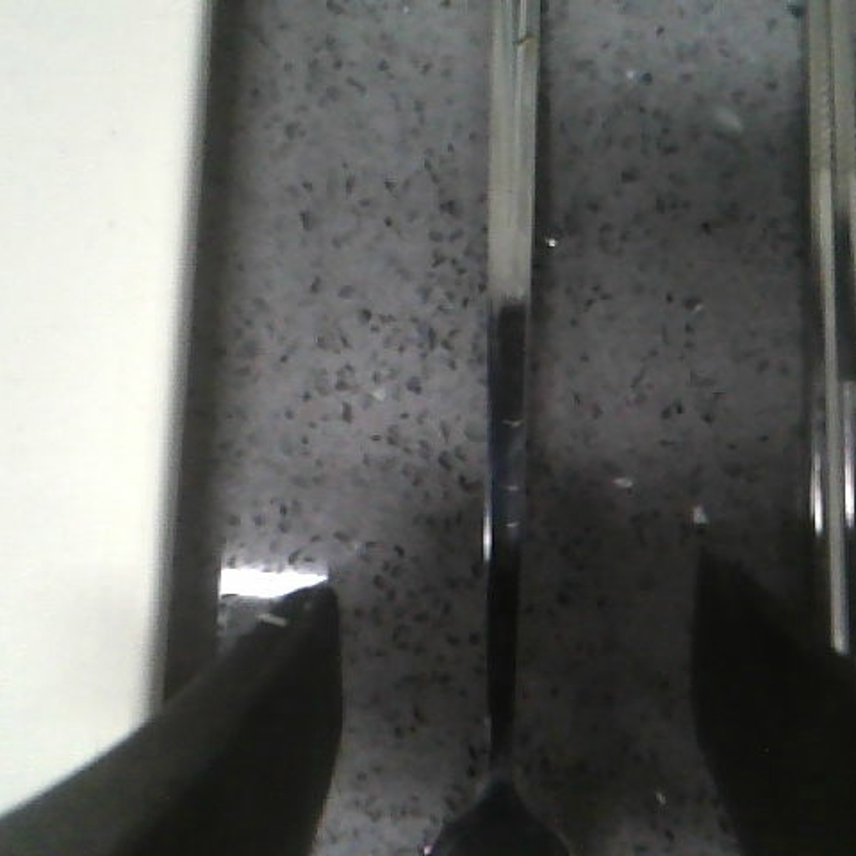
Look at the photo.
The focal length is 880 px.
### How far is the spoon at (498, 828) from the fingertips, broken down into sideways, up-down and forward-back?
Left by 0.4 cm, down by 3.7 cm, forward by 0.6 cm

